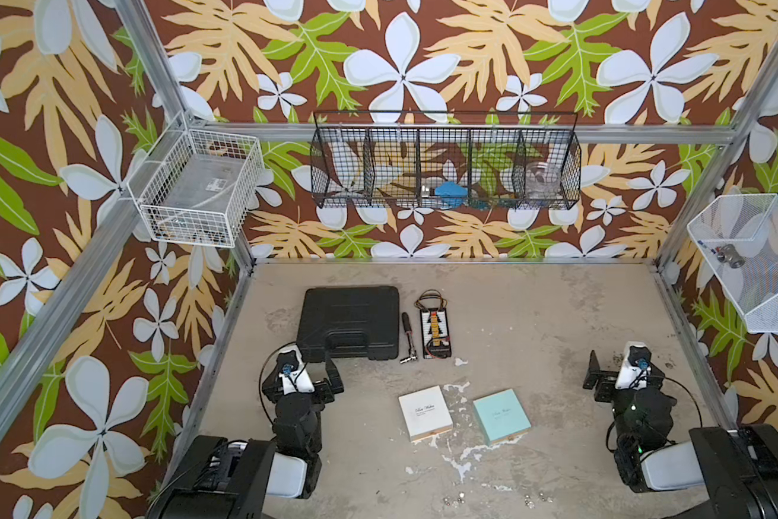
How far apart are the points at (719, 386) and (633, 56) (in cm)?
76.4
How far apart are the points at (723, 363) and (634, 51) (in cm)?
71.4
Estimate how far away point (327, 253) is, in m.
1.260
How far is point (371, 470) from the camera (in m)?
0.873
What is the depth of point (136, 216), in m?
0.755
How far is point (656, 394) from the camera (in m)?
0.717
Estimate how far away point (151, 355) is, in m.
0.850
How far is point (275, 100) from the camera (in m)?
0.912
